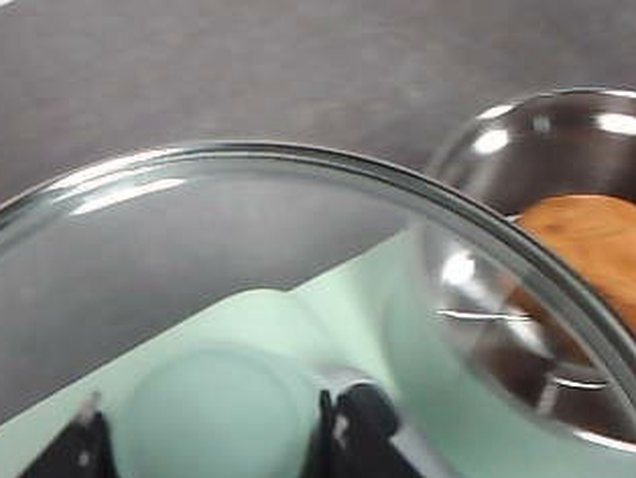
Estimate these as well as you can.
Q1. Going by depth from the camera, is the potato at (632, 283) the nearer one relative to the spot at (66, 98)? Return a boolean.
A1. True

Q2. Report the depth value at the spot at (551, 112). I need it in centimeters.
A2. 38.9 cm.

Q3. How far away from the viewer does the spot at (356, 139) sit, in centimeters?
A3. 56.1 cm.

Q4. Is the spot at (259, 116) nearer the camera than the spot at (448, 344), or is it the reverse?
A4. The spot at (448, 344).

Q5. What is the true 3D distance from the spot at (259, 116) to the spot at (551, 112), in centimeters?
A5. 22.1 cm.

